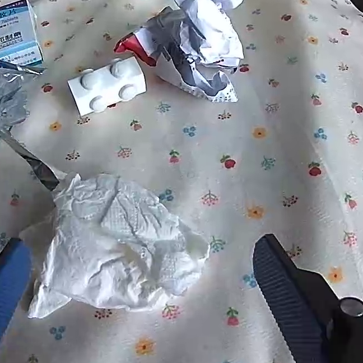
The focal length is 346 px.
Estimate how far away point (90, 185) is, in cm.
15.4
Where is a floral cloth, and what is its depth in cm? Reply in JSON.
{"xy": [337, 155], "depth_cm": 15.8}
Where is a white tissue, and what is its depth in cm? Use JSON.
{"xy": [118, 245], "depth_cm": 13.9}
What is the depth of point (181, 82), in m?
0.186
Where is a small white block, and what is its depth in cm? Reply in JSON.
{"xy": [107, 90], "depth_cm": 19.0}
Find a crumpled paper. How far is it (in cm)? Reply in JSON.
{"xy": [197, 37], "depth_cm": 16.7}
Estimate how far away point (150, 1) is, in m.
0.272
